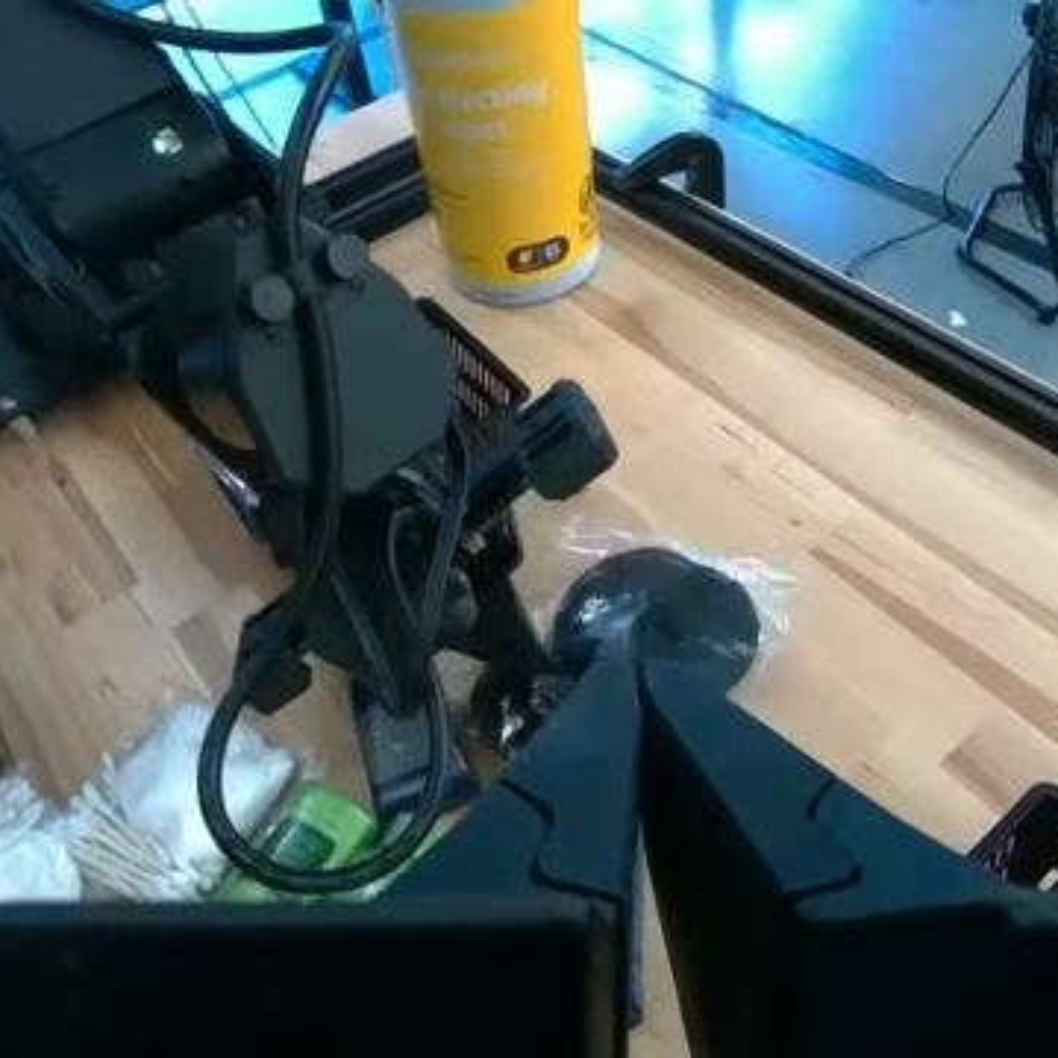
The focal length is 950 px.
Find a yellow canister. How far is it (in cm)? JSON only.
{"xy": [489, 54], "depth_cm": 50.1}
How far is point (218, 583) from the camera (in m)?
0.500
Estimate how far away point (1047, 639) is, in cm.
42.8
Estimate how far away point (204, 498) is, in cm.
54.2
